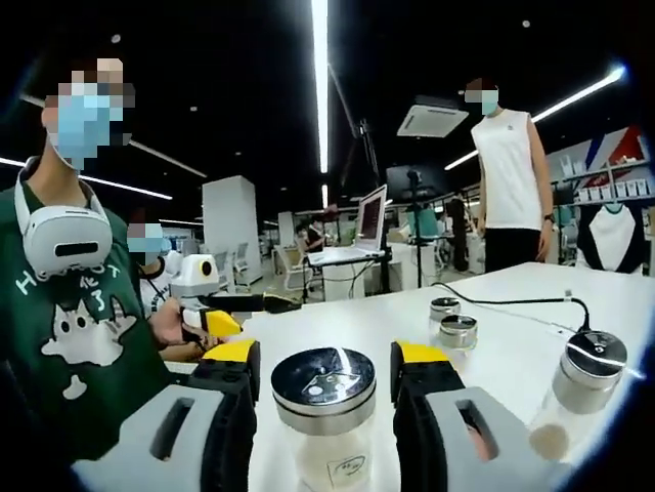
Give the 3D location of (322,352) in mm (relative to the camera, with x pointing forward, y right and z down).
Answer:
(114, -1, 61)

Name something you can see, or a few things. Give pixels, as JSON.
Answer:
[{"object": "glass seasoning bottle", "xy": [324, 451]}, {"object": "white table", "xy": [512, 359]}]

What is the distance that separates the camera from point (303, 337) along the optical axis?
0.396 metres

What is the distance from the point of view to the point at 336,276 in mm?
2040

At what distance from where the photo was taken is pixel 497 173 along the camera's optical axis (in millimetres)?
820

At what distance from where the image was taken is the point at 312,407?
74mm

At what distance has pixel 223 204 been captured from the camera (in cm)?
403.5

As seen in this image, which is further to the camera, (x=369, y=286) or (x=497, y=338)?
(x=369, y=286)

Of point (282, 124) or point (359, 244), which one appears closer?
point (359, 244)

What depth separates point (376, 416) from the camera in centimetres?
17.1

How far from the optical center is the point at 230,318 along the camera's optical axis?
0.710 ft

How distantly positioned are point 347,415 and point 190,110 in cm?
312.1

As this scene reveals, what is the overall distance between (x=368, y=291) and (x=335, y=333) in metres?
1.880

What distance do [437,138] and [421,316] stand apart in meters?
4.204

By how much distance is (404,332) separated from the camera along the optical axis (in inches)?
14.55

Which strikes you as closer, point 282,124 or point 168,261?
point 168,261

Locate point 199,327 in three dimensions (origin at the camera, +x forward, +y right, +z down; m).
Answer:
(0.233, -0.165, 0.107)

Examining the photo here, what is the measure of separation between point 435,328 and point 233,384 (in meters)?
0.270
